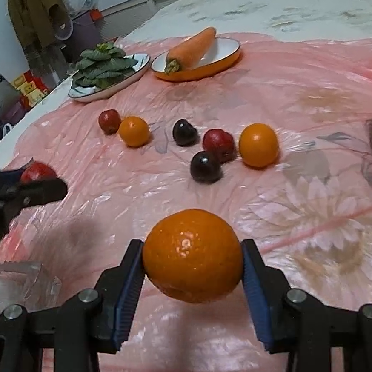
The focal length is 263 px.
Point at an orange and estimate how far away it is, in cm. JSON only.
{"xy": [193, 262], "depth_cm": 9.4}
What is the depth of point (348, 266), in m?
0.14
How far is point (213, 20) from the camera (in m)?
0.68
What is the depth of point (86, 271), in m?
0.20
